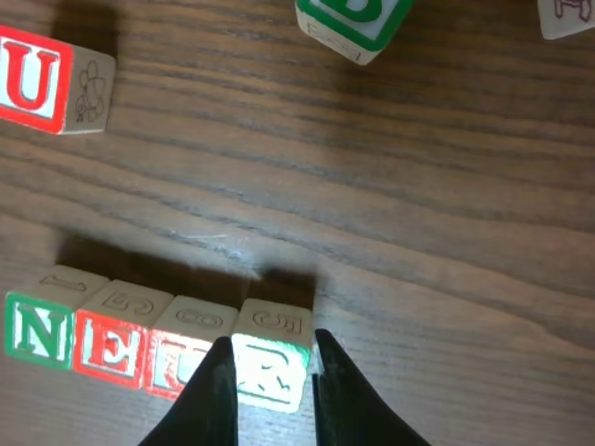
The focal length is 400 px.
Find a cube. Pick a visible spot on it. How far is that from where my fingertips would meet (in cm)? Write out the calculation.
Where the fingertips would meet: pixel (261, 368), depth ≈ 9.5 cm
Cube: pixel (50, 76), depth ≈ 13.4 cm
Forward = object depth − fingertip depth = 13.4 − 9.5 = 3.9 cm
Right of the fingertips ≈ -7.1 cm
Down from the fingertips ≈ -8.3 cm
Total distance = √(forward² + right² + down²) = √(3.9² + (-7.1)² + (-8.3)²) = 11.6 cm
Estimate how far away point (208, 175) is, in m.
0.166
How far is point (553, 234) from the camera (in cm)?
15.4
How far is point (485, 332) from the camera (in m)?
0.167
